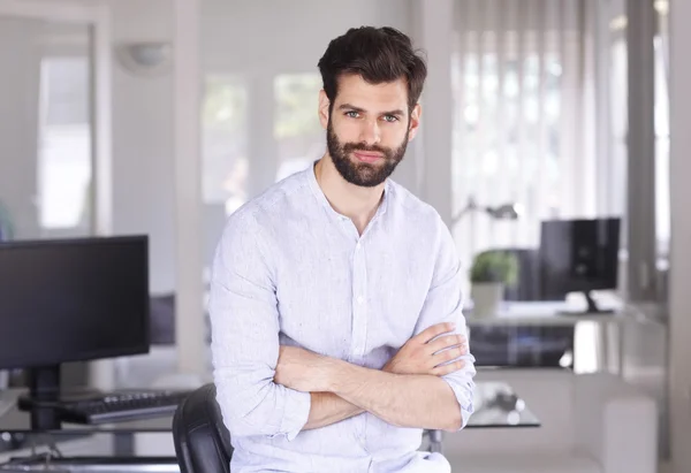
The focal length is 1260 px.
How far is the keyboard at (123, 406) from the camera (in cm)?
355.1
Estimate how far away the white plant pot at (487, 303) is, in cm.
546.1
